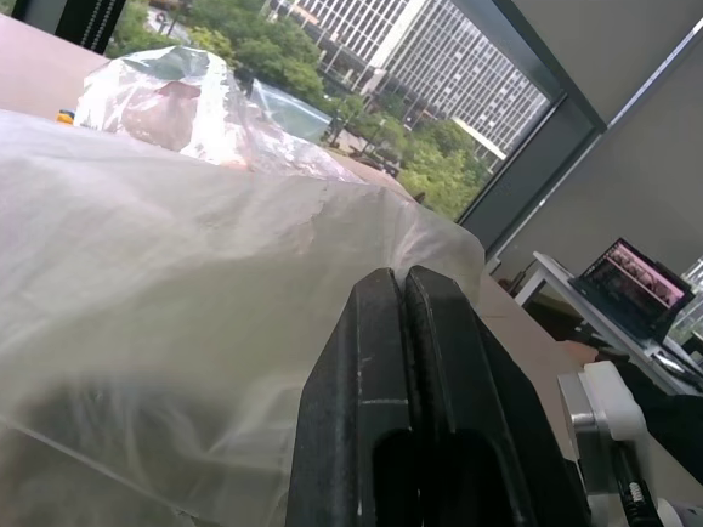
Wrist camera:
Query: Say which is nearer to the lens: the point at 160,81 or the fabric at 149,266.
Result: The nearer to the camera, of the point at 160,81 and the fabric at 149,266, is the fabric at 149,266.
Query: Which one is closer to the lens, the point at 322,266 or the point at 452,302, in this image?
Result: In the depth comparison of the point at 322,266 and the point at 452,302, the closer one is the point at 452,302.
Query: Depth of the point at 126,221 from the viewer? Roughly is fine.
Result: Relative to the camera, the point at 126,221 sits at a depth of 115 mm.
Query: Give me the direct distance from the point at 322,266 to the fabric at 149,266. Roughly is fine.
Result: Taking depth into account, the point at 322,266 and the fabric at 149,266 are 38 mm apart.
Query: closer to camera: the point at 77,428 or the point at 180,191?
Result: When the point at 77,428 and the point at 180,191 are compared by distance to the camera, the closer is the point at 77,428.
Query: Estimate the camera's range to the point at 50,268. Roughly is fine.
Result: The point at 50,268 lies at roughly 108 mm from the camera.
